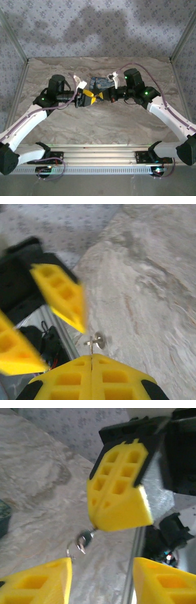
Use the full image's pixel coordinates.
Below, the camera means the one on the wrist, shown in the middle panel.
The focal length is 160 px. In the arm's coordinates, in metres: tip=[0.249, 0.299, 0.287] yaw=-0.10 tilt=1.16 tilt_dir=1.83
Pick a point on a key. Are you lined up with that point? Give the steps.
Key: at (95, 341)
Going straight down, the gripper lands at: (192, 389)
Gap right in the image ≈ -0.198 m
Gap up in the image ≈ 0.131 m
Image right, in the arm's axes = (cos(yaw), sin(yaw)) = (cos(-0.10), sin(-0.10)) = (0.995, -0.100)
Image up, in the arm's axes = (-sin(yaw), cos(yaw)) = (0.100, 0.995)
Move = gap right × image right + gap up × image up = -0.198 × (0.995, -0.100) + 0.131 × (0.100, 0.995) = (-0.184, 0.150) m
New position = tip + move = (0.249, 0.299) + (-0.184, 0.150) = (0.065, 0.449) m
Length of the move = √((-0.184)² + 0.150²) = 0.237 m
Lined up (within 0.02 m)? 0.237 ≥ 0.02, so no
